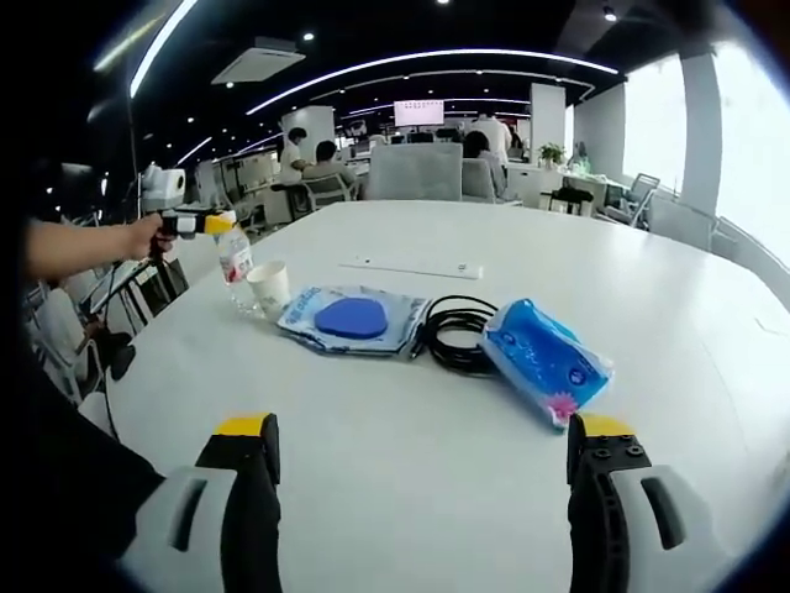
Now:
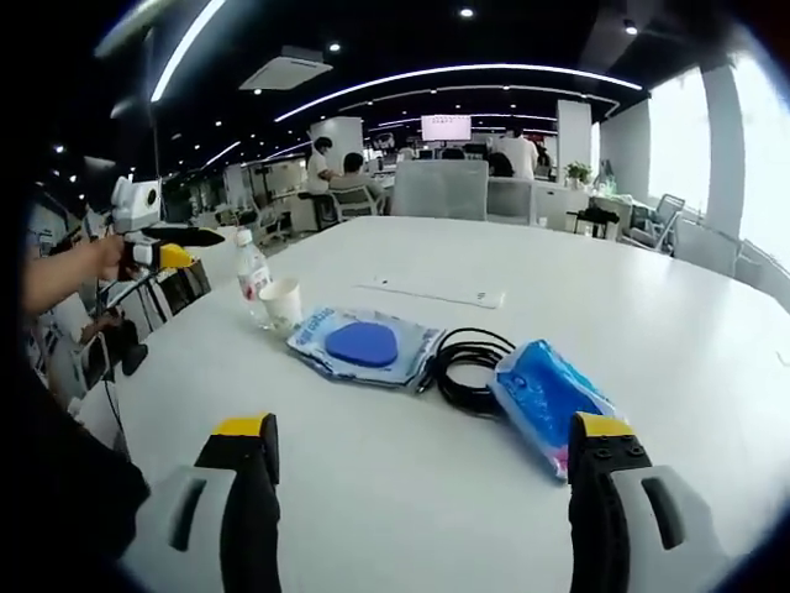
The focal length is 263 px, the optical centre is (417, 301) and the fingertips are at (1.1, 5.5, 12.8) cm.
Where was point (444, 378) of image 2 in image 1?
[435, 342]
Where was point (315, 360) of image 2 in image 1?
[306, 337]
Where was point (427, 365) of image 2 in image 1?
[418, 331]
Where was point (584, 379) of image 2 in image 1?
[568, 332]
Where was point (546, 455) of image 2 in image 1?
[540, 405]
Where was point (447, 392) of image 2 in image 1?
[439, 355]
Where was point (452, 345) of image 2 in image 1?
[439, 312]
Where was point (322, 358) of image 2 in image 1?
[314, 335]
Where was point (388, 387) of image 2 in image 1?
[381, 356]
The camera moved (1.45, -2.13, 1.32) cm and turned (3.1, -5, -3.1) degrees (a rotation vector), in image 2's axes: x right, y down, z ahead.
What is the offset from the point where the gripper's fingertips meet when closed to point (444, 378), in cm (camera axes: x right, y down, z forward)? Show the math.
Same point in image 1: (435, 342)
Lens distortion: too large to triangulate
Depth by eye ~ 29.4 cm
Right of the camera ~ 3.1 cm
Down from the camera ~ 8.9 cm
From the fingertips = (right, down, depth) - fingertips = (3.1, 8.9, 29.4) - (1.1, 5.5, 12.8) = (2.0, 3.4, 16.6) cm
If I closed now, would that point be between the fingertips? no
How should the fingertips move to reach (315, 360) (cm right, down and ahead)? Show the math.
Same point in image 1: (306, 337)
Lens distortion: too large to triangulate
Depth by eye ~ 34.2 cm
Right of the camera ~ -14.3 cm
Down from the camera ~ 8.2 cm
From the fingertips = (right, down, depth) - fingertips = (-14.3, 8.2, 34.2) - (1.1, 5.5, 12.8) = (-15.4, 2.7, 21.4) cm
If I closed now, would that point be between the fingertips? no
